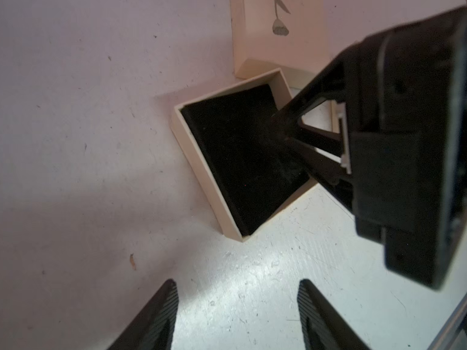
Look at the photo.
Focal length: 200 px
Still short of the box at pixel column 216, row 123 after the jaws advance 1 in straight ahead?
Yes.
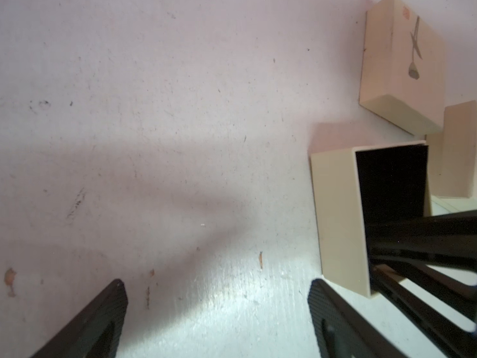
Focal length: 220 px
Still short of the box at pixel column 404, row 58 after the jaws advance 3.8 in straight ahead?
Yes.
